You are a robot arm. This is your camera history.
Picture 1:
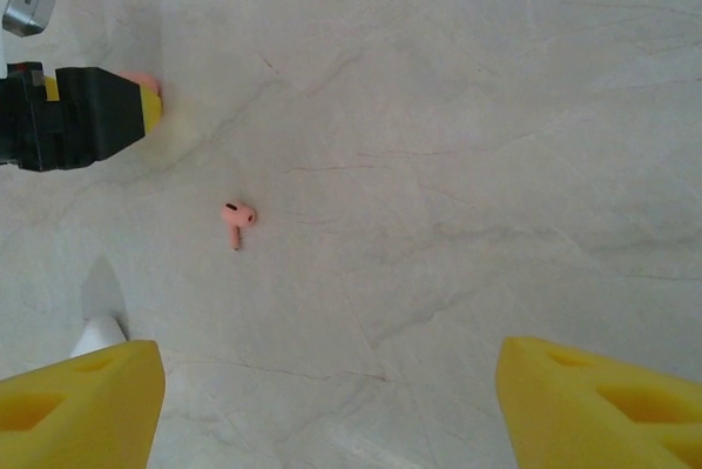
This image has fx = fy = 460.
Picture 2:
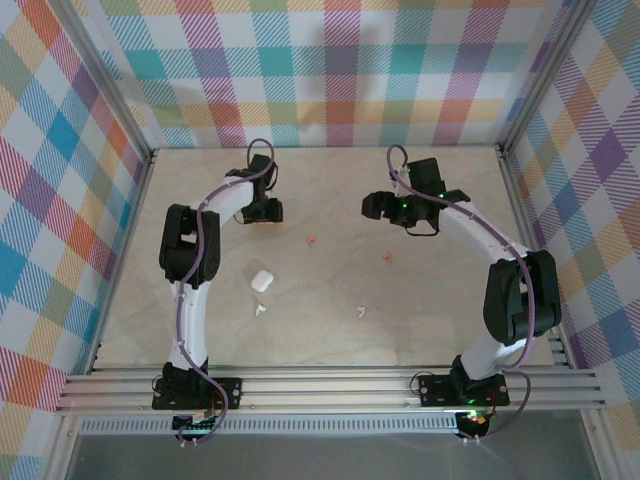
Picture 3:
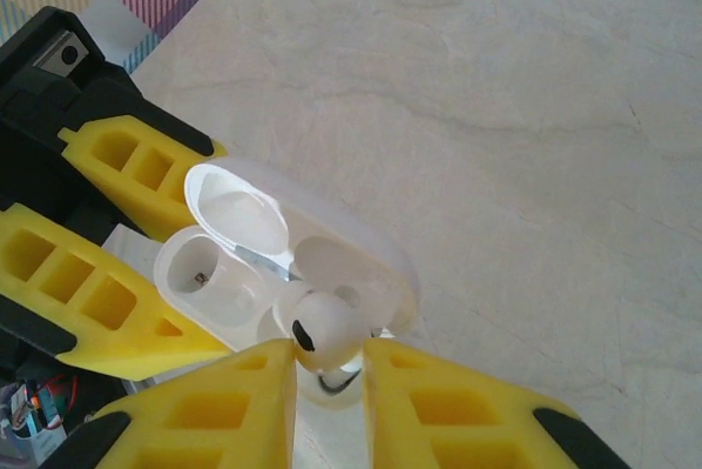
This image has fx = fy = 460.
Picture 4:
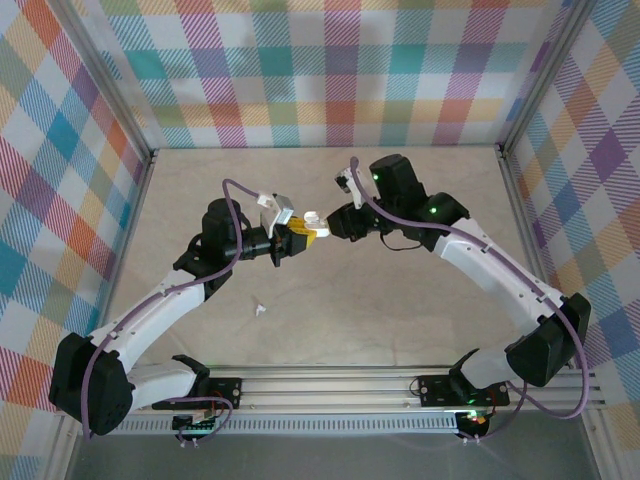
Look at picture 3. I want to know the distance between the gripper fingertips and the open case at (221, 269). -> roughly 0.036 metres
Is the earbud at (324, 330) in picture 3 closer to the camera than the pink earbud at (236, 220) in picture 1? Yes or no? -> yes
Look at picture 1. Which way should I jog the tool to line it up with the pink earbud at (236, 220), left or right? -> left
